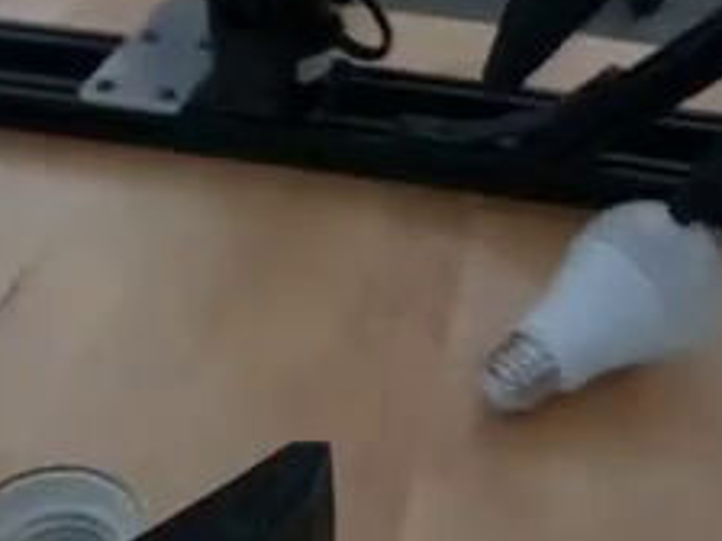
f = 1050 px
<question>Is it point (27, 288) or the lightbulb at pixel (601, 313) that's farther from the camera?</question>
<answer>point (27, 288)</answer>
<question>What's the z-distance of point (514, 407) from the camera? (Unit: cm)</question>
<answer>37.1 cm</answer>
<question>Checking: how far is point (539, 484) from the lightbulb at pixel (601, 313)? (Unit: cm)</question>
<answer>6.4 cm</answer>
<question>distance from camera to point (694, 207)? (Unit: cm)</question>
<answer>29.5 cm</answer>
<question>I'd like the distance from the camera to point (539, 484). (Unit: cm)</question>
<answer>35.4 cm</answer>
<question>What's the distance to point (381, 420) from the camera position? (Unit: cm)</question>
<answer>37.8 cm</answer>
